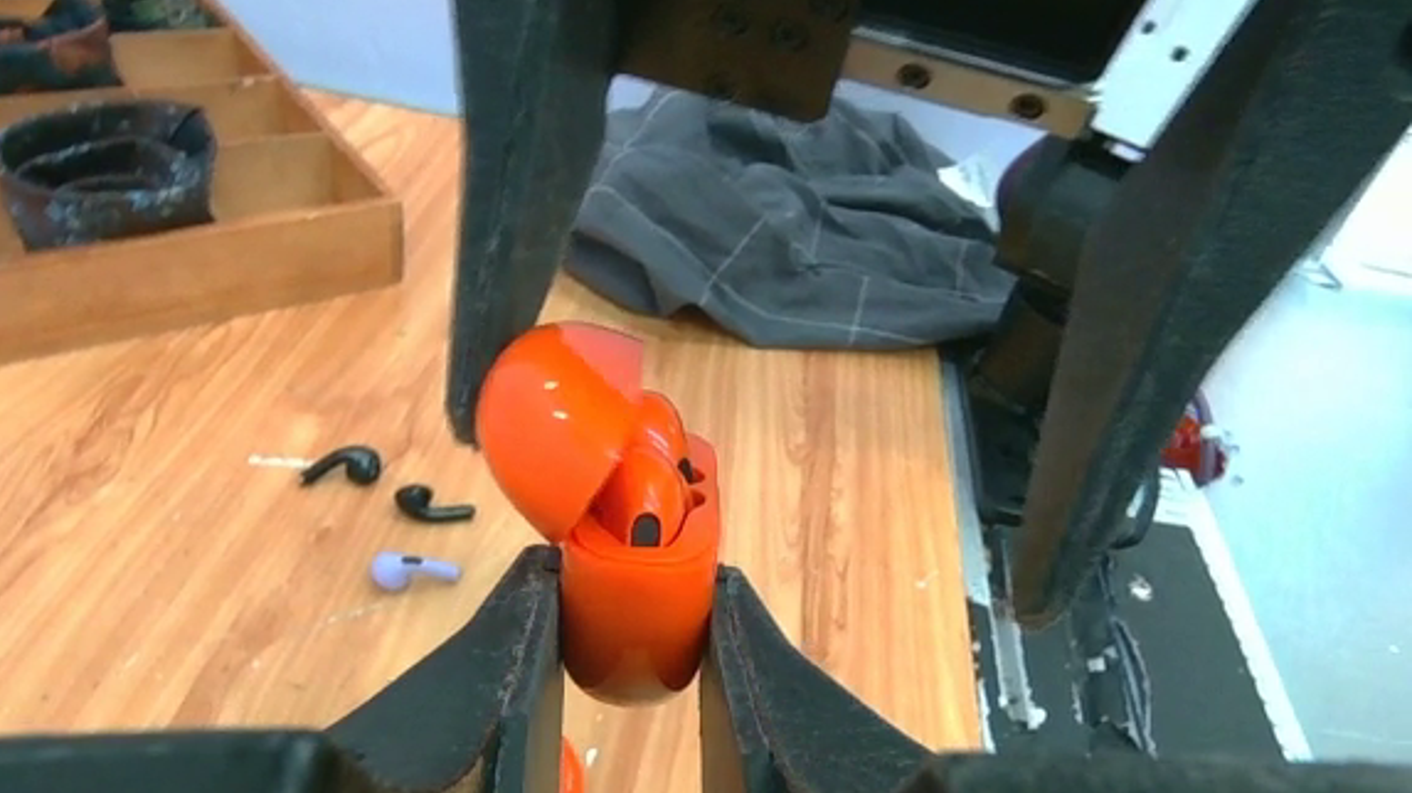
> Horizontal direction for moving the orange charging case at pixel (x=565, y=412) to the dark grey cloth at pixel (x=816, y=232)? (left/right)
Right
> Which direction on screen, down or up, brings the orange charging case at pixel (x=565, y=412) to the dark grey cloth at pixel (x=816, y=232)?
Up
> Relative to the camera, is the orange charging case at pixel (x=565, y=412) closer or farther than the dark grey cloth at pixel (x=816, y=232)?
Closer
